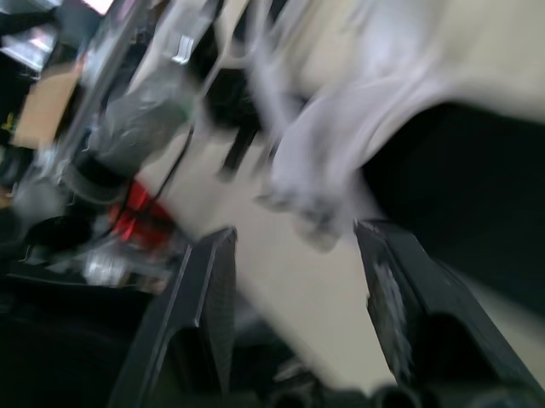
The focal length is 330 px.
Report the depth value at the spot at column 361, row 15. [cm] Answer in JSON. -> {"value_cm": 29.4}
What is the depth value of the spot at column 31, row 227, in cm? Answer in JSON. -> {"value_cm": 31.4}
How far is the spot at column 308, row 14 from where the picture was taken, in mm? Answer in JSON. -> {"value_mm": 350}
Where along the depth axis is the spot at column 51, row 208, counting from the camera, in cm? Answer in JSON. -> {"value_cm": 31.9}
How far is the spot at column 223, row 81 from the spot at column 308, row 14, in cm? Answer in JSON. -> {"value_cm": 16.9}
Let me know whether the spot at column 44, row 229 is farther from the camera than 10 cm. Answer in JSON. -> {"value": true}
